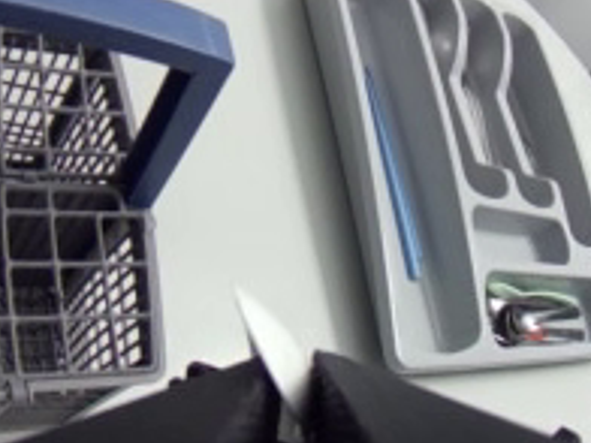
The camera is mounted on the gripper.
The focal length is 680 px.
The point at (508,194) lies at roughly 0.523 metres from the camera.
The segment joining the drawer organizer near (453,155) and the point at (508,194) has a length of 0.063 metres.
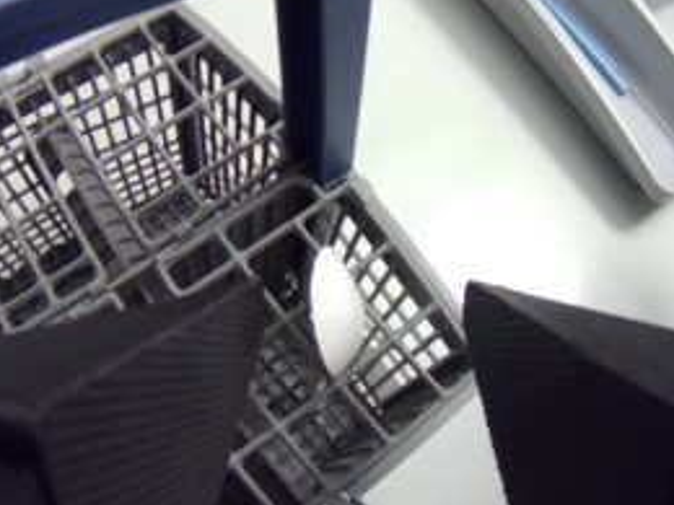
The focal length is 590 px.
The point at (628,283) lies at roughly 0.289 metres from the camera.
The segment joining the point at (343,187) and the point at (511,392) has a length of 0.080 metres.
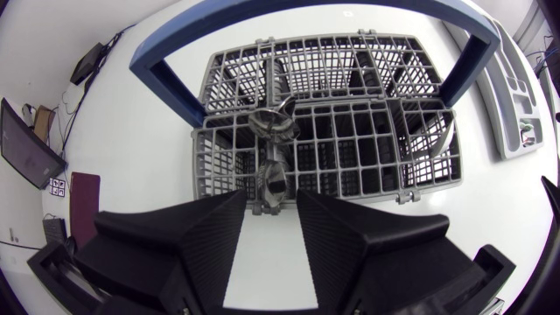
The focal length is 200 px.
The point at (163,115) lies at roughly 0.332 metres from the camera.
The segment joining the point at (163,115) and the point at (146,45) has a length of 0.297 metres.
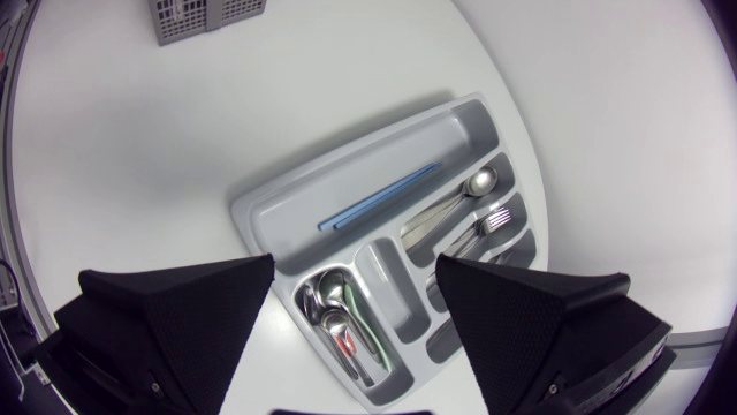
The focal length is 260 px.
The drawer organizer near (289,213) lies at roughly 0.252 metres from the camera.
The segment joining the thin blue stick near (380,196) and the fork near (494,219) has a length of 0.202 metres.
